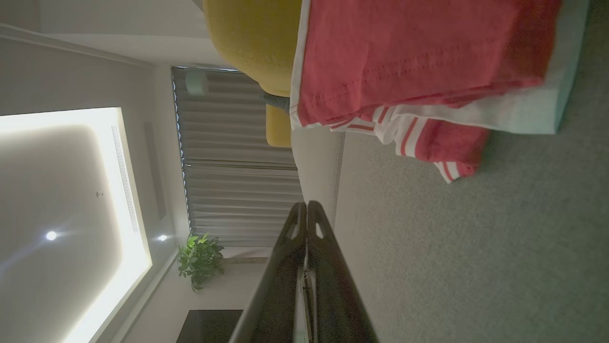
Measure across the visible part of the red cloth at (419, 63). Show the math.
True size ~ 13.5 cm
Edges: (302, 63), (547, 63)
Apparent size = 547 - 302 = 245 px
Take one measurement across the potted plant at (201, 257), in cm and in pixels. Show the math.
True size ~ 70.9 cm
Edges: (179, 274), (219, 245)
Apparent size = sqrt((219 - 179)**2 + (274 - 245)**2) = 49 px
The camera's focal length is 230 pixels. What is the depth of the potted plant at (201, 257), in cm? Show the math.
Distance from the camera = focal length * true size / apparent size = 230 * 70.9 / 49 = 332.8 cm
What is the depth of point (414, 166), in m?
0.191
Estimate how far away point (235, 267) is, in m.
3.875
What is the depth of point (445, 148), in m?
0.137
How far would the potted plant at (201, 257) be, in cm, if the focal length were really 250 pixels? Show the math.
Distance from the camera = focal length * true size / apparent size = 250 * 70.9 / 49 = 361.7 cm
